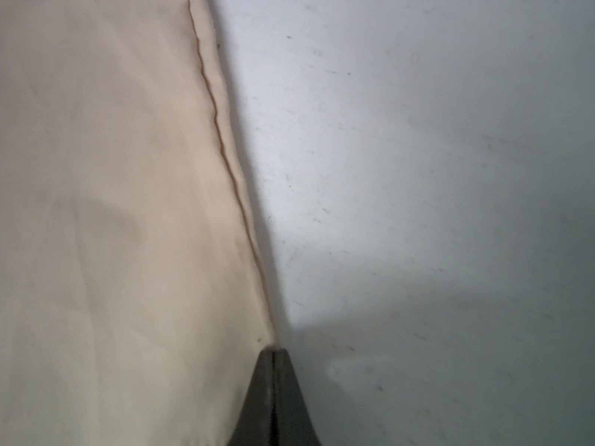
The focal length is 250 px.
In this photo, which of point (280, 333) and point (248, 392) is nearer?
point (248, 392)

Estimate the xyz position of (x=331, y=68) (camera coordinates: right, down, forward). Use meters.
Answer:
(0.014, -0.060, 0.105)

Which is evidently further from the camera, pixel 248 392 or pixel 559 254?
pixel 559 254

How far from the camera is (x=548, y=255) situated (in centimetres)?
9.8

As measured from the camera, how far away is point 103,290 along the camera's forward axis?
92 millimetres

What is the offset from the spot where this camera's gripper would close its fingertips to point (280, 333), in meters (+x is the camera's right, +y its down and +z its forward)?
(0.003, -0.009, 0.003)

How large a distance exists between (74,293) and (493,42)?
0.191m

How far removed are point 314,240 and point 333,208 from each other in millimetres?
14

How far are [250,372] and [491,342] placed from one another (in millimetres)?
87

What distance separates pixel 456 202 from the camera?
0.100 metres

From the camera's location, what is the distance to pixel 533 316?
9.6cm

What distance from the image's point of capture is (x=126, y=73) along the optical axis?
0.336 ft

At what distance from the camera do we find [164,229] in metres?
0.095

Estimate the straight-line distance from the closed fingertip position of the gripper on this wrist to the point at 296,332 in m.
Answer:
0.014

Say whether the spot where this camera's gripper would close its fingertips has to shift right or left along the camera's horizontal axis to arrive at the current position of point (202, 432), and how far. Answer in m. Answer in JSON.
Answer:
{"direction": "left", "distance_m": 0.025}

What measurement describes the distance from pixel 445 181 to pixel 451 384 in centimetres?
6.9

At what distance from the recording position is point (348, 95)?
0.341 feet

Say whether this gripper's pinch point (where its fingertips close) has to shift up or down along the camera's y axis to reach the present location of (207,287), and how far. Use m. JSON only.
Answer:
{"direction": "up", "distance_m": 0.026}

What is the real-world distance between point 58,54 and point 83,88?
2.3 cm

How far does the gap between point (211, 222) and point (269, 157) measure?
0.034m

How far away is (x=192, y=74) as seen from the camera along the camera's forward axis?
0.101 metres

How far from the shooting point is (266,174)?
100 mm

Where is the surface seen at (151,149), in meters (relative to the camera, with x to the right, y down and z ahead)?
(-0.061, -0.029, 0.099)

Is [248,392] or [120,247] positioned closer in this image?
[248,392]

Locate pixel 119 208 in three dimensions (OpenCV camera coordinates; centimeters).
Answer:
(-7.3, -0.5, 9.5)
